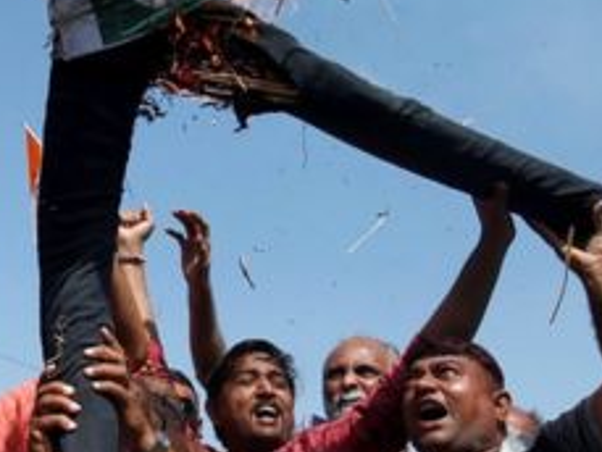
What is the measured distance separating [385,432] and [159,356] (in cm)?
87

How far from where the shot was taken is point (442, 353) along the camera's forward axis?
338cm

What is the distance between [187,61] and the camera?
316 centimetres

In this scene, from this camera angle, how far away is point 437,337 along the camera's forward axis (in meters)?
3.66

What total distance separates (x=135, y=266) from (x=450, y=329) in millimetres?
1212

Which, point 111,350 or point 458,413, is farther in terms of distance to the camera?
point 458,413

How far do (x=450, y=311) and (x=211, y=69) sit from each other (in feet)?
4.17

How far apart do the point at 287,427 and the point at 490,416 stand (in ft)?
3.50

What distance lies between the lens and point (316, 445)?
12.6 feet

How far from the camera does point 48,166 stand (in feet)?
9.18

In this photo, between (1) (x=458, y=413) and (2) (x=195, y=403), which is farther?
(2) (x=195, y=403)

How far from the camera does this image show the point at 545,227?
351cm

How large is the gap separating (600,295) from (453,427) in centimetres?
57

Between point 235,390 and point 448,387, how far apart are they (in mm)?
1097

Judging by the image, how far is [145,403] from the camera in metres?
2.73

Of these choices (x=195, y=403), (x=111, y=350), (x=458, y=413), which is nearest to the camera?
(x=111, y=350)

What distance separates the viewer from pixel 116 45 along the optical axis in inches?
110

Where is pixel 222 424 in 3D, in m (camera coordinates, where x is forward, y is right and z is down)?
(4.16, -0.32, 0.79)

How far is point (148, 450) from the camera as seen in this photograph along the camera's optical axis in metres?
2.61

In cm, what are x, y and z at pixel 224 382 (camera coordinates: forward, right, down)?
(417, -31, 62)

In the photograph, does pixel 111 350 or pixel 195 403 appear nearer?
pixel 111 350

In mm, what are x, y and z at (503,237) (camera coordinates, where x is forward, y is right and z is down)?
(3706, 683, 34)

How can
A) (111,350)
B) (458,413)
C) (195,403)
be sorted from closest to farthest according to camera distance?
(111,350)
(458,413)
(195,403)
